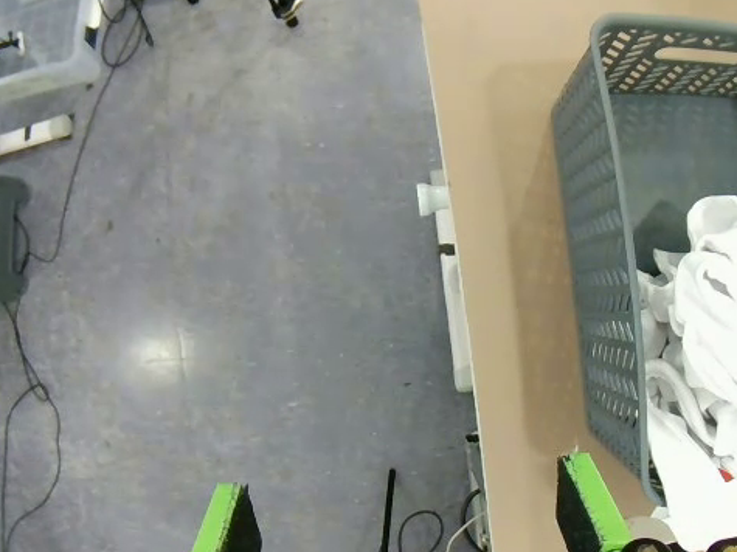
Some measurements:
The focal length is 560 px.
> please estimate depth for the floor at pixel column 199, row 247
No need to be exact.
From the viewpoint of this photo, the floor at pixel column 199, row 247 is 1.3m away.
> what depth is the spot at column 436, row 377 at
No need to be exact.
The camera's distance to the spot at column 436, row 377 comes out to 1.3m.
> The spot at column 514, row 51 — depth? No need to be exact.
The spot at column 514, row 51 lies at roughly 0.4m from the camera.
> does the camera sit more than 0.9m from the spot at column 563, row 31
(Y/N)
N
